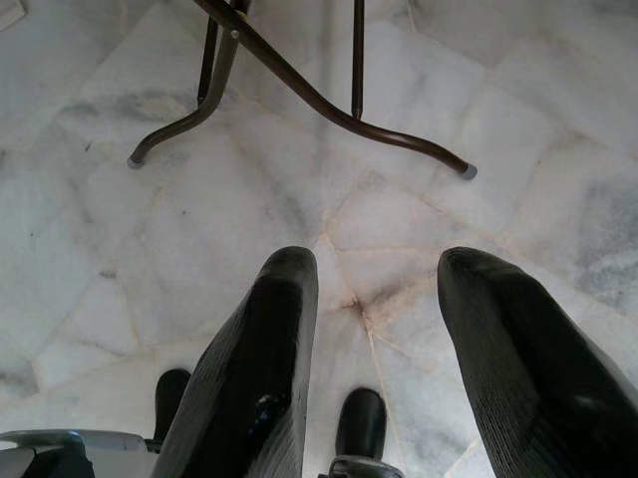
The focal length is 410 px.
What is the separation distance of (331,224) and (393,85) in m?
0.313

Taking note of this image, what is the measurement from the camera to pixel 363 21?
0.697 metres

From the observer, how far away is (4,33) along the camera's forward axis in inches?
37.39

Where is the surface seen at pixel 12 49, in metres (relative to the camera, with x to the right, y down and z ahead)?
(-0.716, -0.435, 0.936)

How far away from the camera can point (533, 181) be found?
2.328 ft

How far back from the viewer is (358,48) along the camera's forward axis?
26.46 inches

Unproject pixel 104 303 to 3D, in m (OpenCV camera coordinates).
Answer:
(-0.397, 0.125, 0.740)

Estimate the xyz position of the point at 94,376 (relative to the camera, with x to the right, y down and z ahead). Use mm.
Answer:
(-397, 249, 705)

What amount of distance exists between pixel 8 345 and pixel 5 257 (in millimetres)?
175

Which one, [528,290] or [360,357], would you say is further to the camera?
[360,357]

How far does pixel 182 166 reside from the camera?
799 mm

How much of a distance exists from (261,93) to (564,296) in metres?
0.672

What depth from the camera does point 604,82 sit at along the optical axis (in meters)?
0.788

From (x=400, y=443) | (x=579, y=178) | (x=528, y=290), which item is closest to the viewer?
(x=528, y=290)

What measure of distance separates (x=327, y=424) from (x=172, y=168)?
0.555 meters

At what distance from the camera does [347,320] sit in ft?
2.216

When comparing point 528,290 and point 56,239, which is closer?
point 528,290

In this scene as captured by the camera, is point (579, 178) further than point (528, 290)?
Yes

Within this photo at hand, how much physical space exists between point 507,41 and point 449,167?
33.4 cm

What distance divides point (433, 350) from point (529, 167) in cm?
37.0

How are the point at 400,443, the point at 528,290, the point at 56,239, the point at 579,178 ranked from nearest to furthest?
the point at 528,290 → the point at 400,443 → the point at 579,178 → the point at 56,239

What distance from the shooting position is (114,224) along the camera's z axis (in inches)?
30.81

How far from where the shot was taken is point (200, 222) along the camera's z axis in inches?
29.90
